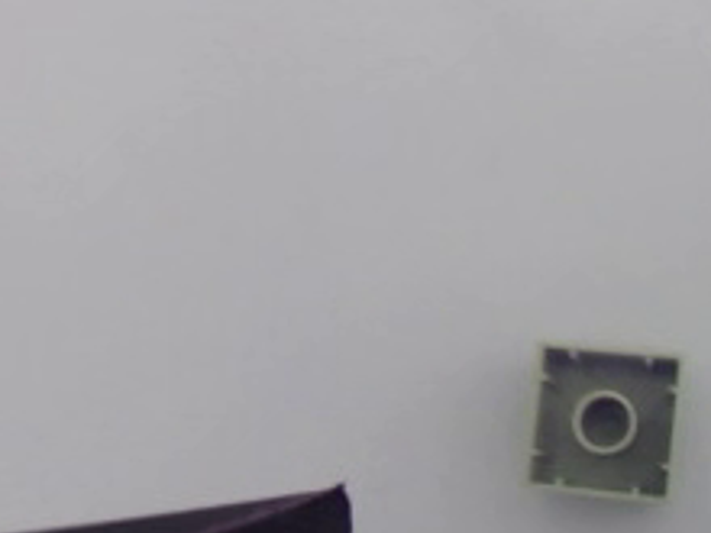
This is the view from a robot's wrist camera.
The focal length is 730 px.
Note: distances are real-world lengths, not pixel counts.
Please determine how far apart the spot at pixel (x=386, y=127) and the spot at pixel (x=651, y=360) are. 10.3 centimetres
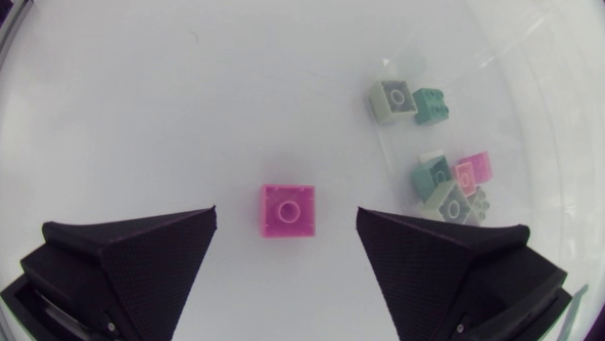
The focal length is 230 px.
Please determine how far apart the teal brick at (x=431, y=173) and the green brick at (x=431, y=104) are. 6.6 centimetres
